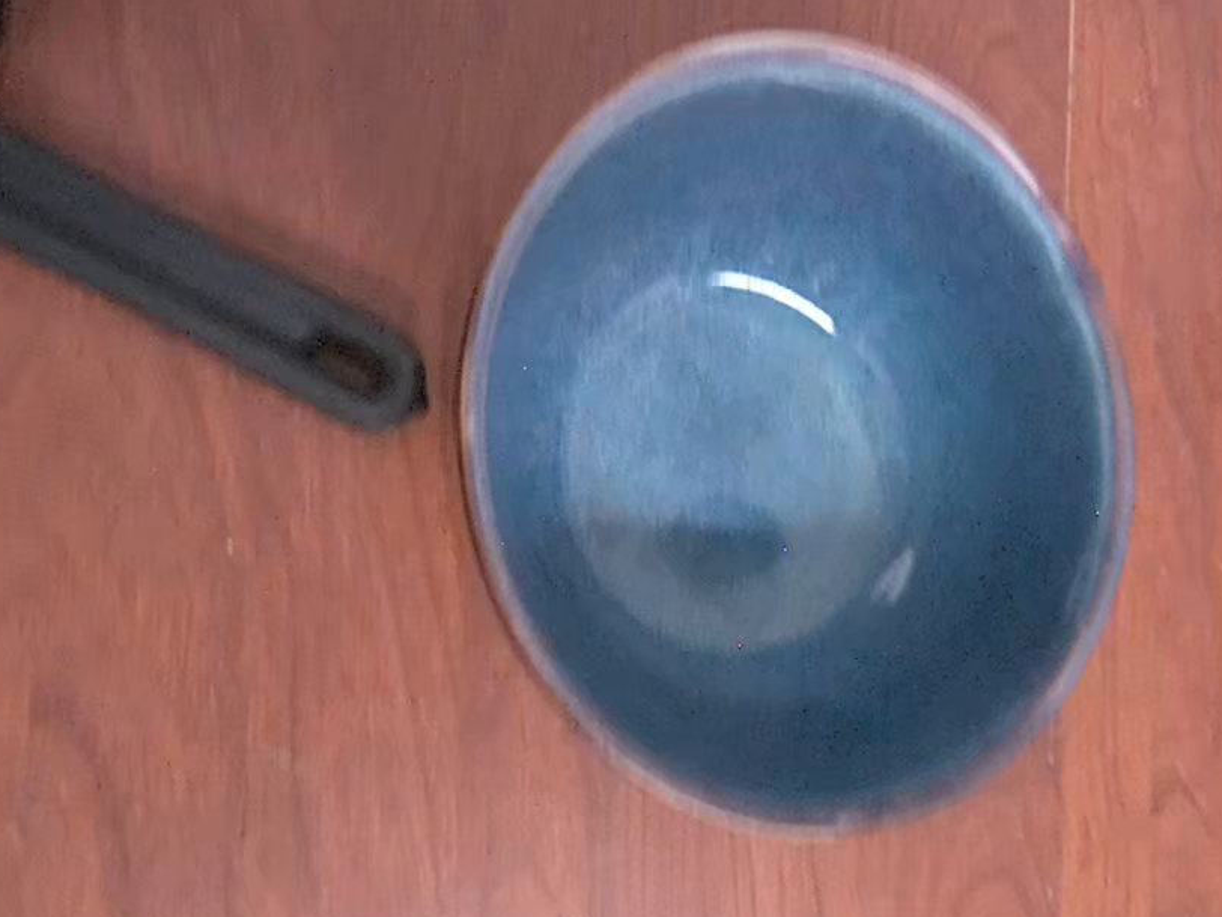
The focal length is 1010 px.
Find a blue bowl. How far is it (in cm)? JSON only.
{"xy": [790, 362], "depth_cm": 25.2}
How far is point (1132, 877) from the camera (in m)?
0.300
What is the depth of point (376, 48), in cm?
22.6
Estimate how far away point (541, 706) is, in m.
0.239
